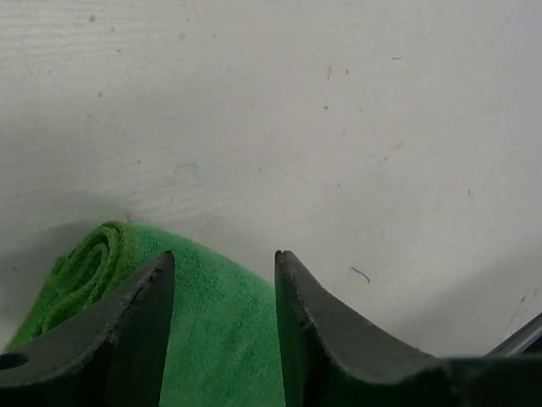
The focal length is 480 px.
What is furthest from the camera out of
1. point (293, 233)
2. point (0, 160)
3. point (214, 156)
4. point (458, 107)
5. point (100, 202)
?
point (458, 107)

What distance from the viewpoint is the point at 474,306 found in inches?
16.96

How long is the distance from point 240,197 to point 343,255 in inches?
3.62

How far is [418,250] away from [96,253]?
250mm

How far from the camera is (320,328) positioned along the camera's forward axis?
3.49 inches

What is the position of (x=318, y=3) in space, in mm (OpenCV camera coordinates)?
(27, -112, 265)

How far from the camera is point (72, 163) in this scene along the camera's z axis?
19.6 centimetres

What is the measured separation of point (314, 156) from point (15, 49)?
166 millimetres

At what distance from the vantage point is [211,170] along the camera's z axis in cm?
23.9

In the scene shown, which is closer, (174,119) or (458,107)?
(174,119)

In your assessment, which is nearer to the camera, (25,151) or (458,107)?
(25,151)

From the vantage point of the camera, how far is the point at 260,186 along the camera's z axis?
0.260m

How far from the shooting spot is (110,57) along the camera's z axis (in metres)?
0.198

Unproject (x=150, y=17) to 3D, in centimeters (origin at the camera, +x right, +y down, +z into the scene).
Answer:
(-5.3, -8.2, 20.6)

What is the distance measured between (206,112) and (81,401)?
0.184m

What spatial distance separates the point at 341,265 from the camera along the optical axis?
1.023 feet

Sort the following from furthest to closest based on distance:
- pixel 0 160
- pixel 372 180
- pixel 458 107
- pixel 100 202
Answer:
pixel 458 107 → pixel 372 180 → pixel 100 202 → pixel 0 160

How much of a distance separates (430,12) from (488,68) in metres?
0.090

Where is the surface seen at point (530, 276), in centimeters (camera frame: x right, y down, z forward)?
(26.0, 7.3, 49.3)

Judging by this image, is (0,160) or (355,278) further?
(355,278)

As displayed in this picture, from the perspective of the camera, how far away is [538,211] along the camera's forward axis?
0.483 metres

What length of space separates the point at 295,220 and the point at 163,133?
0.097m

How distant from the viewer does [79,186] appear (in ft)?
0.654
